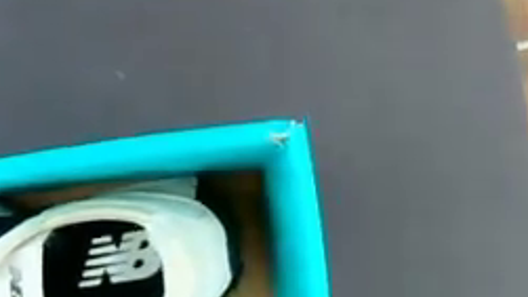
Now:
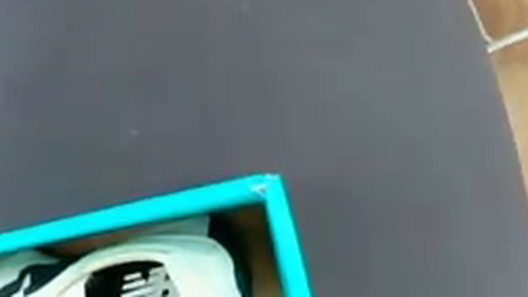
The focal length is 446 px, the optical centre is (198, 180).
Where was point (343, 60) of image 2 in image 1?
[366, 24]
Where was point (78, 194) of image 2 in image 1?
[50, 140]
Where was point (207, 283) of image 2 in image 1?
[193, 254]
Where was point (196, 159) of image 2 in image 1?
[190, 112]
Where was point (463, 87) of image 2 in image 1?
[489, 74]
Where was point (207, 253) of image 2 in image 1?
[196, 219]
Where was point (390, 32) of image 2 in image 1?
[418, 3]
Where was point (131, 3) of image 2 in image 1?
out of view
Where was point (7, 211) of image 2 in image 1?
out of view
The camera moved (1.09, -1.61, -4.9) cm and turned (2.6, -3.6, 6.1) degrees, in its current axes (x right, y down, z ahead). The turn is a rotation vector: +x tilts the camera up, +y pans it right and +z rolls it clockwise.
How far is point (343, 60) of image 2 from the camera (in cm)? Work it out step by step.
Same point in image 1: (366, 24)
Lens distortion: too large to triangulate
Depth: about 35.0 cm
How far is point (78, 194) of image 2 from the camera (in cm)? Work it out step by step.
Same point in image 1: (50, 140)
Lens distortion: too large to triangulate
Depth: about 37.2 cm
